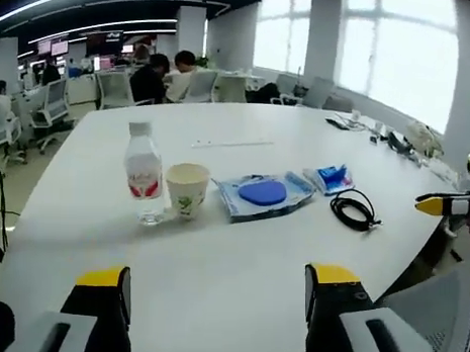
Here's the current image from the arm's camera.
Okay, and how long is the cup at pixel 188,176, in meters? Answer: 0.097 m
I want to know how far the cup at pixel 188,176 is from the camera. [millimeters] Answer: 364 mm
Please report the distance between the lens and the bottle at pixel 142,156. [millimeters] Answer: 288 mm
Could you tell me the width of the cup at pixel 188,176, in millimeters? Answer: 58 mm
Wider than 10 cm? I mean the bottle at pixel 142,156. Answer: no
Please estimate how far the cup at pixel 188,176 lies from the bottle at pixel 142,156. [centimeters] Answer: 9.9 cm
